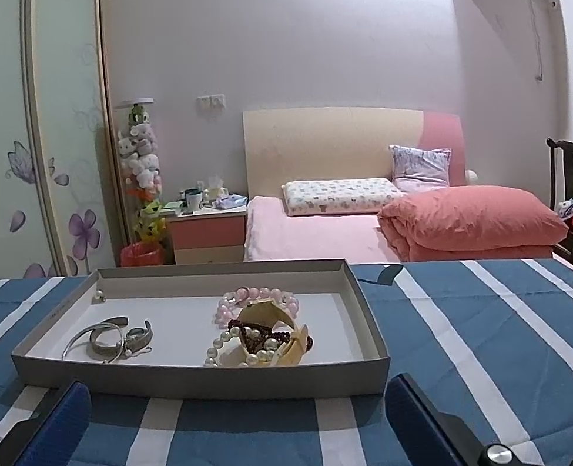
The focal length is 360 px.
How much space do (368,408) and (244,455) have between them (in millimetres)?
98

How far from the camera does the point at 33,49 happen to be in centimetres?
119.8

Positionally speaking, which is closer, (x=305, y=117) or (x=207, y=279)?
(x=207, y=279)

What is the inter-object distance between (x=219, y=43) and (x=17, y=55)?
48.97 inches

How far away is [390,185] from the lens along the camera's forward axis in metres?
2.048

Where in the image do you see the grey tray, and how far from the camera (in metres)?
(201, 382), 0.244 metres

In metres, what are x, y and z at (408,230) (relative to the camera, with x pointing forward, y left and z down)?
(1.312, -0.460, -0.016)

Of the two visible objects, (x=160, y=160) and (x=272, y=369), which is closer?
(x=272, y=369)

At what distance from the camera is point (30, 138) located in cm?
129.6

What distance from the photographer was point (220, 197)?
216.6 cm

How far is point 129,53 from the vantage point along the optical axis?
2017 millimetres

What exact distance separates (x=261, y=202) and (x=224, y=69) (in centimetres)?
88.7

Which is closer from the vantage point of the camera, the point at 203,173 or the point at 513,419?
the point at 513,419

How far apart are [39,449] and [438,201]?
1.361 m

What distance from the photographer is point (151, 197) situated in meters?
2.118

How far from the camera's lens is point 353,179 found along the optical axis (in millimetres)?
2254

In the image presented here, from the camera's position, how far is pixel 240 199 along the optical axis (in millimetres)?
2147

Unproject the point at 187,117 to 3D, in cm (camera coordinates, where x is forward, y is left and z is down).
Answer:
(217.3, 60.9, -74.8)
